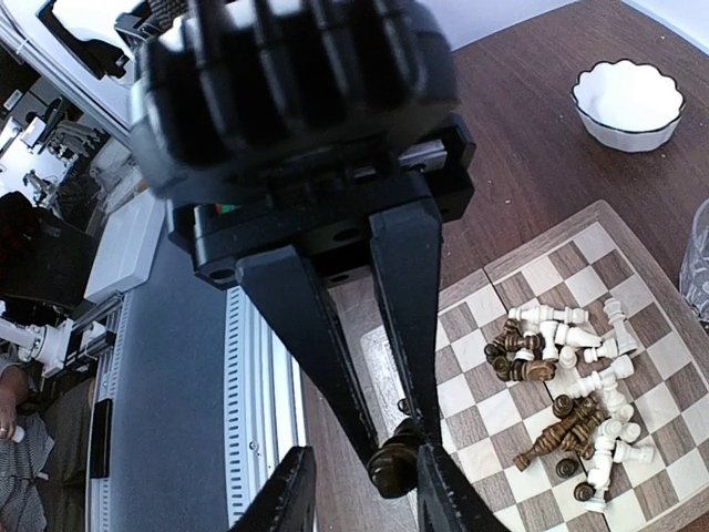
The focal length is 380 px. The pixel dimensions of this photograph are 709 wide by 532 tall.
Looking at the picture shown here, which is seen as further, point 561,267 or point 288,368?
point 288,368

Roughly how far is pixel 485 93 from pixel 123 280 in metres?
0.798

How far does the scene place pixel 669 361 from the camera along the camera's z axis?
0.721 feet

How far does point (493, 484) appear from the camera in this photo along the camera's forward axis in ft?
0.814

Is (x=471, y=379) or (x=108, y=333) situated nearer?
(x=471, y=379)

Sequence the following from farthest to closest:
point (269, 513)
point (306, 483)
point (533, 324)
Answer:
1. point (533, 324)
2. point (306, 483)
3. point (269, 513)

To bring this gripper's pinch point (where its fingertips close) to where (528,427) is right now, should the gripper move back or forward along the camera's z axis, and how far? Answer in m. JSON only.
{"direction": "forward", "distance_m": 0.166}

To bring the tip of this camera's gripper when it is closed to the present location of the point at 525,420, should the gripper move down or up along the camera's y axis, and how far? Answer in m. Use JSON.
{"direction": "down", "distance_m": 0.071}

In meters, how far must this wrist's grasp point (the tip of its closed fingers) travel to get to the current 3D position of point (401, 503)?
0.265

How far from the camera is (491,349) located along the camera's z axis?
0.920 feet

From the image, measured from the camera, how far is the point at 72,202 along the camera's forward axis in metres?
2.903

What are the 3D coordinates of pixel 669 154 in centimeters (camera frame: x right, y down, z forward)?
(34.9, -12.2, 31.2)

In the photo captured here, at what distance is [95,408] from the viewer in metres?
0.610

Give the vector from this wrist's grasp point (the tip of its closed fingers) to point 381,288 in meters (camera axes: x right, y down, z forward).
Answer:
(0.004, -0.048, 0.008)

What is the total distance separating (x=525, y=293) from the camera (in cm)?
31.3

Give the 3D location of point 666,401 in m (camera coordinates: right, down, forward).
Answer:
(0.234, 0.106, 0.208)

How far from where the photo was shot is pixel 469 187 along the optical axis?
123 mm

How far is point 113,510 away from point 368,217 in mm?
716

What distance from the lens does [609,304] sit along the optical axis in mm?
257

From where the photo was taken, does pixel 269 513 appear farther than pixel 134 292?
No

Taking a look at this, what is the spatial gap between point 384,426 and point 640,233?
12.41 inches

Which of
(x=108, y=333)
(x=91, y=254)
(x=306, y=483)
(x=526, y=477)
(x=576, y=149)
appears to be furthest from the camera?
(x=91, y=254)

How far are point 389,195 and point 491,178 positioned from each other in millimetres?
362

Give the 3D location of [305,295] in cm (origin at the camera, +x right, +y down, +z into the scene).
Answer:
(-1.5, 0.9, 9.9)

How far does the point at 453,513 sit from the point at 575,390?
24.1 cm

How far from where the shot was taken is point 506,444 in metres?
0.260

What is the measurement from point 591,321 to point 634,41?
0.472 m
